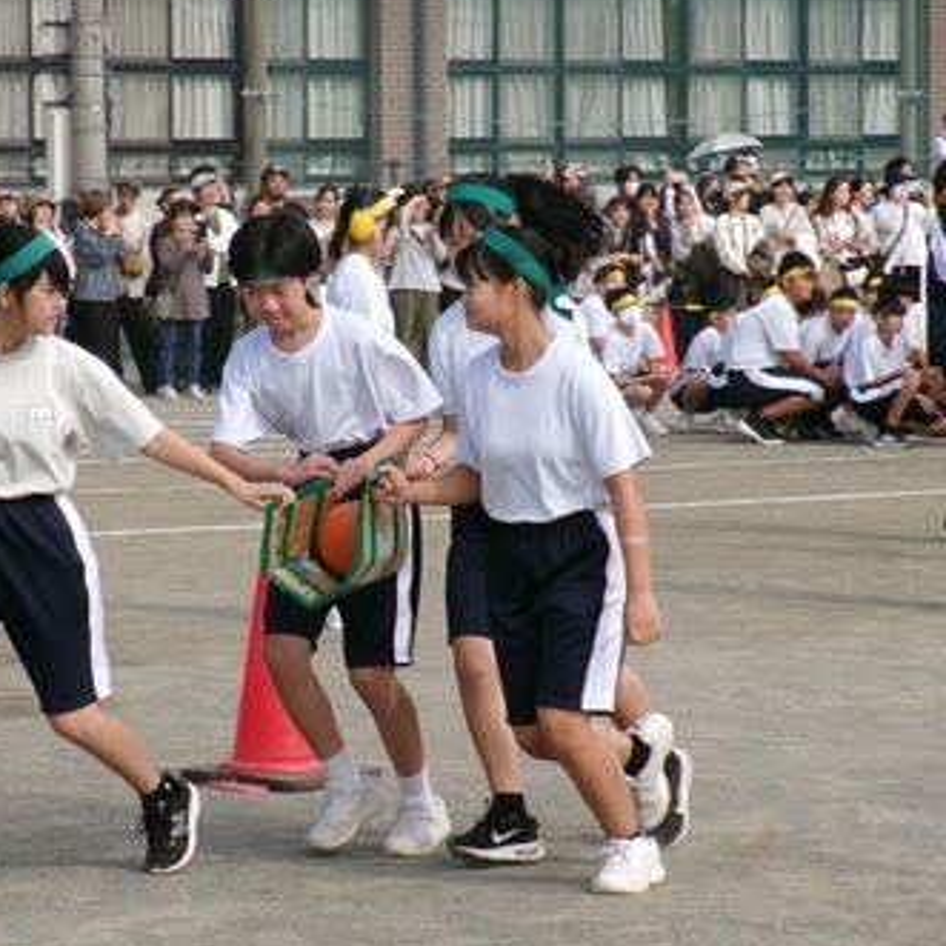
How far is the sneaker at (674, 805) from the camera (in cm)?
1288.0
